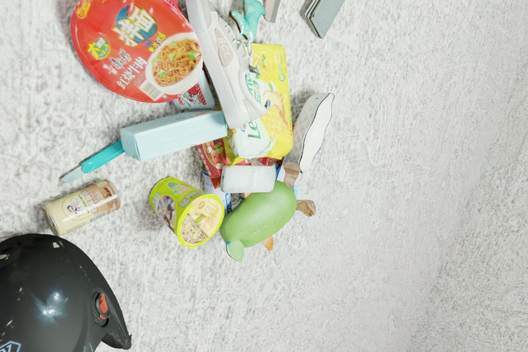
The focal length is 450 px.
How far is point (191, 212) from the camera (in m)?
0.820
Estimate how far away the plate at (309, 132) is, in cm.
109.3
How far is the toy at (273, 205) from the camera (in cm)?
100.6
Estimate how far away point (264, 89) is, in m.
0.852
